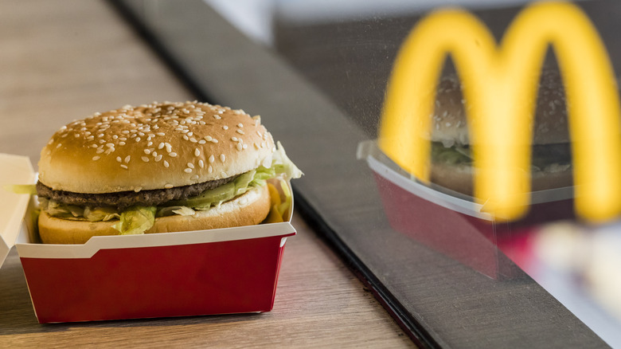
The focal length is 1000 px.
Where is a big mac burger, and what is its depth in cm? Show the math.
Position in the image: (158, 171)
Edges: (36, 186), (287, 159)
Size in the image = √((287 - 36)² + (186 - 159)²) = 252 px
True size ≈ 10.6 cm
Depth = focal length · true size / size in the image = 1000 · 10.6 / 252 = 42.1 cm
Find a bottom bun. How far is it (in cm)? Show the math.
Position in the image: (166, 224)
Edges: (39, 233), (268, 208)
Size in the image = √((268 - 39)² + (233 - 208)²) = 230 px
True size ≈ 9.8 cm
Depth = focal length · true size / size in the image = 1000 · 9.8 / 230 = 42.6 cm
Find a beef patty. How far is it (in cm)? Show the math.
Position in the image: (129, 195)
Edges: (37, 194), (236, 176)
Size in the image = √((236 - 37)² + (194 - 176)²) = 200 px
True size ≈ 8.3 cm
Depth = focal length · true size / size in the image = 1000 · 8.3 / 200 = 41.5 cm
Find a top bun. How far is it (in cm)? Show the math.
Position in the image: (154, 148)
Edges: (39, 162), (271, 137)
Size in the image = √((271 - 39)² + (162 - 137)²) = 233 px
True size ≈ 9.8 cm
Depth = focal length · true size / size in the image = 1000 · 9.8 / 233 = 42.1 cm
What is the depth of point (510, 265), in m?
0.385
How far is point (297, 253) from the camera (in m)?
0.496
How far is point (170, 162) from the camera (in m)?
0.411
